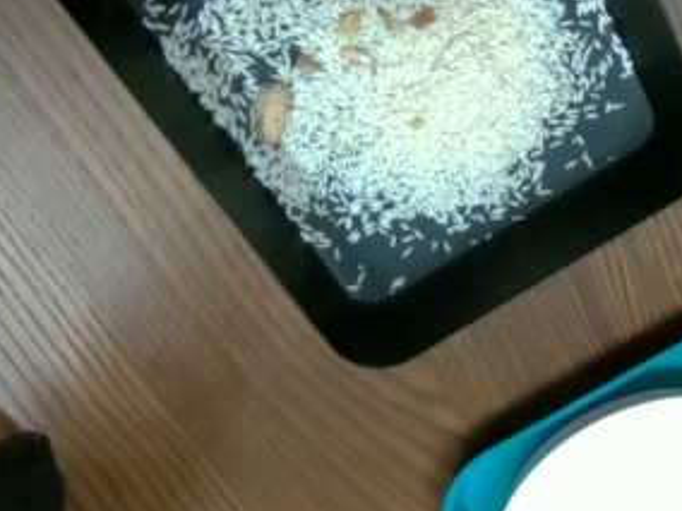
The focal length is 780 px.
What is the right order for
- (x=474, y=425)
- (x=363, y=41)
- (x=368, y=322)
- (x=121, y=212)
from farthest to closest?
(x=474, y=425)
(x=368, y=322)
(x=121, y=212)
(x=363, y=41)

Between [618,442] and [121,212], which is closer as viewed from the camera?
[121,212]

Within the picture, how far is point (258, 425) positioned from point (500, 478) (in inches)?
5.19

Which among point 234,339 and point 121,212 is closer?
point 121,212

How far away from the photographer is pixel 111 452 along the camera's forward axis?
404mm

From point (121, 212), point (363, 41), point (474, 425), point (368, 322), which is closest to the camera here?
point (363, 41)

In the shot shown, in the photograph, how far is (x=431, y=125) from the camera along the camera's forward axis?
0.34 metres

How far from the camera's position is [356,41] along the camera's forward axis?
1.045 ft

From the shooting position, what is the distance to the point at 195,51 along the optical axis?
0.32 m

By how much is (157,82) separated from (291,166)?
0.212ft

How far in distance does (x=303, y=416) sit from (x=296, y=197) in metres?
0.12

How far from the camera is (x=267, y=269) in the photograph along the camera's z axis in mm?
366

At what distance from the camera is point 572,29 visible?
0.32 meters

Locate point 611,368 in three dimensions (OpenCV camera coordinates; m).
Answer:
(0.142, 0.059, 0.401)

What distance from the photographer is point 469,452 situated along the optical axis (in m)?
0.42

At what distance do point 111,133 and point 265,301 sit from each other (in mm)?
101

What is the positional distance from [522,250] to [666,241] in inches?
3.02

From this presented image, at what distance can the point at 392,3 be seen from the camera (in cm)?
31.2

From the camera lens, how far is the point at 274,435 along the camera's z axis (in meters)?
0.41

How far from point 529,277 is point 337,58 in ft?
0.44

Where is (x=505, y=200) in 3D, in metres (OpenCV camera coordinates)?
(0.076, -0.026, 0.354)

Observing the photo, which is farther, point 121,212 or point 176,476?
point 176,476

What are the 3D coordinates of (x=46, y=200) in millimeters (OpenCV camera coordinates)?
(-122, -24, 345)
